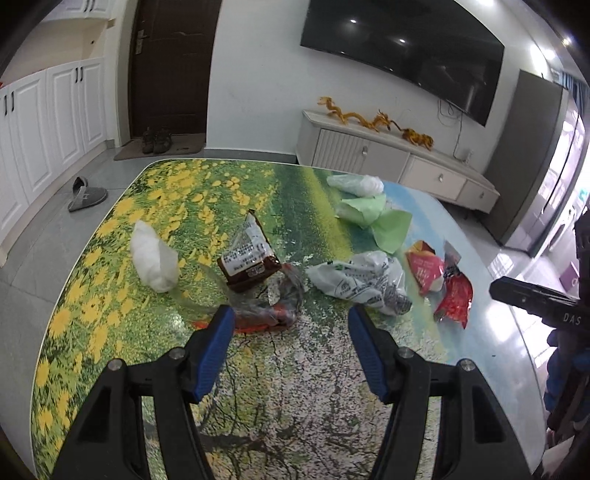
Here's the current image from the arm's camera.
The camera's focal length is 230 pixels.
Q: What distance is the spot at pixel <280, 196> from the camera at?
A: Approx. 30.0 cm.
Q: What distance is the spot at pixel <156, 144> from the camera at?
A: Approx. 135.6 cm.
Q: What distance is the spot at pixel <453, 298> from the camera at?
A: Approx. 19.7 cm.
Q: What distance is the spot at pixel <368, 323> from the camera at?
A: Approx. 9.5 cm.
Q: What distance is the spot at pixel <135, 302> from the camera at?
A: Approx. 15.5 cm.
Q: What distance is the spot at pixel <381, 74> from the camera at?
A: Approx. 101.4 cm.
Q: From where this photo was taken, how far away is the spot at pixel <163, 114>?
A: Approx. 155.7 cm.
